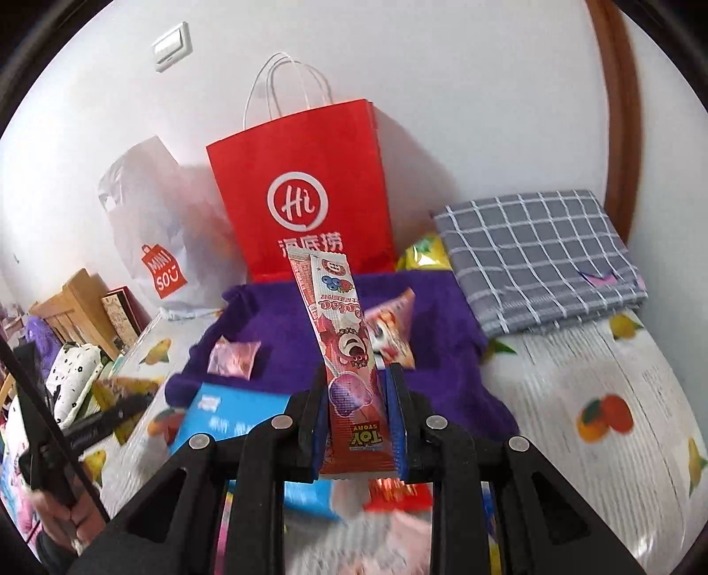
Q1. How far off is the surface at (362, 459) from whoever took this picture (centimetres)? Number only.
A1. 9.5

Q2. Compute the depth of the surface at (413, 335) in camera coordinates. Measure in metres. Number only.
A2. 0.317

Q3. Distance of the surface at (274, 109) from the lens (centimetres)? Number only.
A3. 34.1

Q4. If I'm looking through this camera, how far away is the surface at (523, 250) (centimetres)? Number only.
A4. 34.1

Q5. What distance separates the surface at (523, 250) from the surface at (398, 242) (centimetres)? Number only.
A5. 21.5

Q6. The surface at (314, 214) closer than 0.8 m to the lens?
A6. yep

